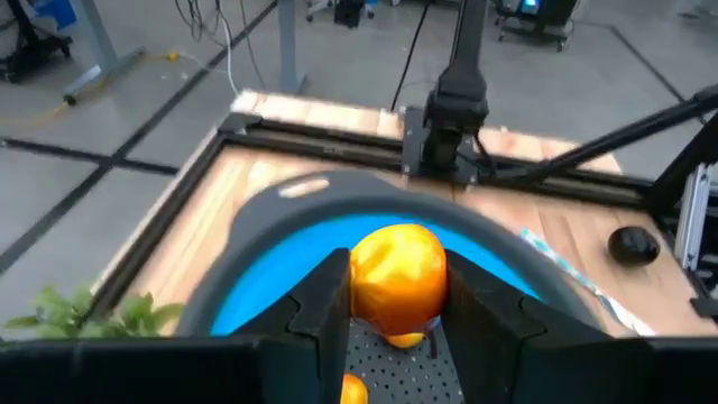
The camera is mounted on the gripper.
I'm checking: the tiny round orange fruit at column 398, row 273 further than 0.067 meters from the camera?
yep
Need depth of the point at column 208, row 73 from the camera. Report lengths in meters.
about 2.47 meters
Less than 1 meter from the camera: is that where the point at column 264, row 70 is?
nope
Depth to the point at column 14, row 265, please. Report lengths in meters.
about 1.35 meters
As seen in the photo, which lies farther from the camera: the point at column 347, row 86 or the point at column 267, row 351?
the point at column 347, row 86
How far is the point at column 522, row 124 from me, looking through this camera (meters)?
about 2.37 meters
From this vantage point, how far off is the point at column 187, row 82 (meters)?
about 2.37 meters
